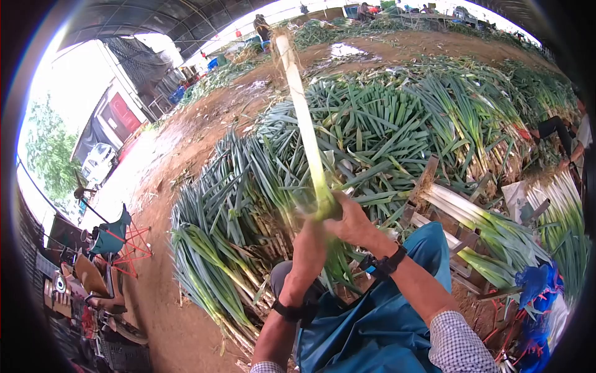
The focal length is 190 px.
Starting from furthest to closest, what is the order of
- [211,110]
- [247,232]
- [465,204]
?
[211,110]
[247,232]
[465,204]

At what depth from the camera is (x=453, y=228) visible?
0.797m

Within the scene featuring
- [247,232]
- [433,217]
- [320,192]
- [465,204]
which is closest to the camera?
[320,192]

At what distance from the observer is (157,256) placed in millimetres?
1281

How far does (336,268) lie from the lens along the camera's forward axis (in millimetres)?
488

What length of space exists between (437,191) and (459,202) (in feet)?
0.392

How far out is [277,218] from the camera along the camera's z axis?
1062mm

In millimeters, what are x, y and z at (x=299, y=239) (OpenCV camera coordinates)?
(-14, 94, 376)

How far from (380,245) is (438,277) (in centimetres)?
21.5

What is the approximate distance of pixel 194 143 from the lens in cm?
212.2

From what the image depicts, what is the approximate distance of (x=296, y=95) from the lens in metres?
0.303

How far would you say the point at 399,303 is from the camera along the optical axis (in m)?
0.385

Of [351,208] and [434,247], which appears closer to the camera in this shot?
[351,208]

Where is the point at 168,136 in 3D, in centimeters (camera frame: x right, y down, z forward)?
(-266.4, -108.3, 285.9)

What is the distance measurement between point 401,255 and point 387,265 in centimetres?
3.3

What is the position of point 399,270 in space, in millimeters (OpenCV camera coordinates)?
(178, 150, 315)

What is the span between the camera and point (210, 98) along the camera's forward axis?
3.143 meters

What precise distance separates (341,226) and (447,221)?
0.838 m

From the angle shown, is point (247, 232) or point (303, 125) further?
point (247, 232)

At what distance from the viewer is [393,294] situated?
1.456 feet

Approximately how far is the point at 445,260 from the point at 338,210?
0.324 m

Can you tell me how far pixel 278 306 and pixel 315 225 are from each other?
0.192 metres

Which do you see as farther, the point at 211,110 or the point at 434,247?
the point at 211,110
